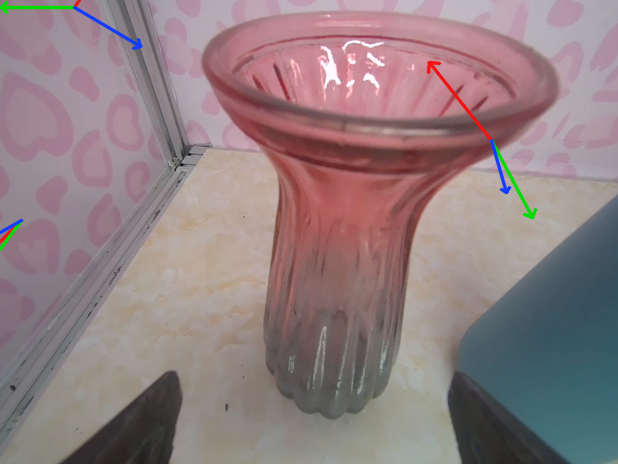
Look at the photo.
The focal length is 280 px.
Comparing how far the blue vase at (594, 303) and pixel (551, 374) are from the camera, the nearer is the blue vase at (594, 303).
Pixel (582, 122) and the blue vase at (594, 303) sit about 41.7 cm from each other.
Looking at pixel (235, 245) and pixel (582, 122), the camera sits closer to pixel (235, 245).
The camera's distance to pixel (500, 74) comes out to 8.6 cm.
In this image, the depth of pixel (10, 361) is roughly 27.3 cm.
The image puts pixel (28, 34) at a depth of 26.1 cm.
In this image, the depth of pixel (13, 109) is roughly 25.5 cm.
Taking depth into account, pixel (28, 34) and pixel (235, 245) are 26.7 cm apart.
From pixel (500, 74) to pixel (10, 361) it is 43.1 cm.
